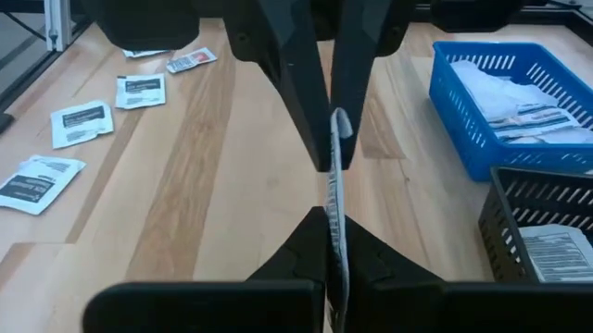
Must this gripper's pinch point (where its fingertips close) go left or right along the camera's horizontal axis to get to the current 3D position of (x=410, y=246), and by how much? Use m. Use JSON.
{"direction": "right", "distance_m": 0.073}

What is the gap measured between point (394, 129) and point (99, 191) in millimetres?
273

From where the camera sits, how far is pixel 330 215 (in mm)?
95

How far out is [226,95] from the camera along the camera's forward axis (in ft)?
1.092

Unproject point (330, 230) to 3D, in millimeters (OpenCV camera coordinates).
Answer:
(10, 18, 87)

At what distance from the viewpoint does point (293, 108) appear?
102mm

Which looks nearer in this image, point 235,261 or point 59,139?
point 235,261

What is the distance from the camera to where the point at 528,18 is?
1.531ft

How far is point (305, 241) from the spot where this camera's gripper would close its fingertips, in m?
0.034

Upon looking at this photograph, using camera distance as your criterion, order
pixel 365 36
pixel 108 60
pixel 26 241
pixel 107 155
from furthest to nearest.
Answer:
pixel 108 60, pixel 107 155, pixel 26 241, pixel 365 36

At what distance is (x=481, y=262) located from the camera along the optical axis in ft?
0.697

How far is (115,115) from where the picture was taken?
0.308m

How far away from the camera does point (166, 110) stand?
12.36 inches

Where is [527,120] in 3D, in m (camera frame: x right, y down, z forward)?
(0.195, -0.040, 0.252)

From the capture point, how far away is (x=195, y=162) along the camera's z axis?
0.269 m

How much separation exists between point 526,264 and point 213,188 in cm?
21.6

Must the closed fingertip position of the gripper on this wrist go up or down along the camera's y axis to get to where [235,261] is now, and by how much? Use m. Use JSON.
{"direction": "down", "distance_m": 0.047}

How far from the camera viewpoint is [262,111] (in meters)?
0.316

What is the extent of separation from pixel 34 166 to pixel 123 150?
0.071 meters

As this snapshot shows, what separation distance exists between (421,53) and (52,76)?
460 millimetres

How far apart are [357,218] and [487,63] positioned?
0.769ft

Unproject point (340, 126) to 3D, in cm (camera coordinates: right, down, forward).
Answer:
(1.4, -1.3, 9.6)

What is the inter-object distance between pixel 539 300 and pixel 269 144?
258 mm

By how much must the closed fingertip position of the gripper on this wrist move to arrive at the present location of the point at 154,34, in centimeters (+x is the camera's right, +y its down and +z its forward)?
(-6.7, -7.2, 1.0)

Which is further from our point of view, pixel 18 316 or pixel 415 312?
pixel 18 316

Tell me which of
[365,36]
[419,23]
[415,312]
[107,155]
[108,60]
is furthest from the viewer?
[419,23]
